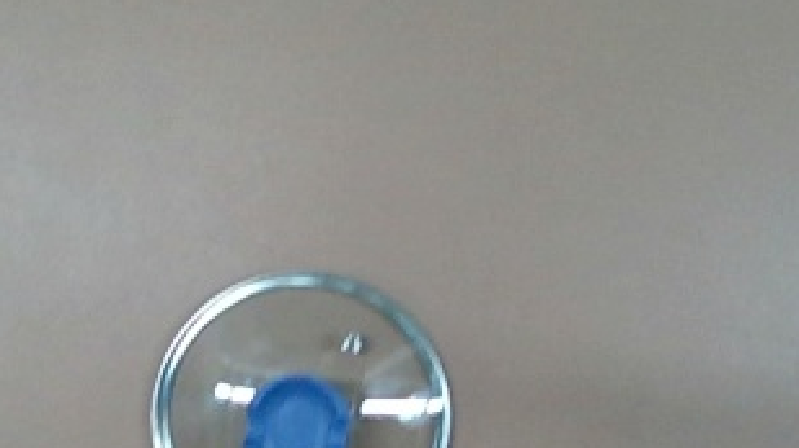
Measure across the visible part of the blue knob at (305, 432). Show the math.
Physical span ~ 5.5 cm
Edges: (246, 432), (350, 432)
Span in the image = 350 - 246 = 104 px
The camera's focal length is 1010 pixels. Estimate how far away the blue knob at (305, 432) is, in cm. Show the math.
Distance = focal length * physical span / span in the image = 1010 * 5.5 / 104 = 53.4 cm
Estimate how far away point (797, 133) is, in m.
0.57
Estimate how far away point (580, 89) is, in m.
0.57
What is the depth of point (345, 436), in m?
0.53
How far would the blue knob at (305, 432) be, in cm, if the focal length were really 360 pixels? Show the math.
Distance = focal length * physical span / span in the image = 360 * 5.5 / 104 = 19.0 cm
